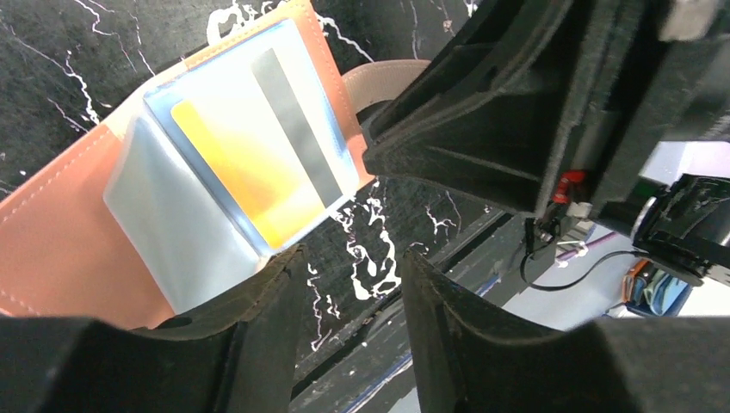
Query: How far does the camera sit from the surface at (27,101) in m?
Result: 0.12
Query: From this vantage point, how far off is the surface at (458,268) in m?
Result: 0.34
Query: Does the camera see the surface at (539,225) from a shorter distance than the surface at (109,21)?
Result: no
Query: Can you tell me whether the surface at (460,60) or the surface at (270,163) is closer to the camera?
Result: surface at (460,60)
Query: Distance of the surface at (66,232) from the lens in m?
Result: 0.14
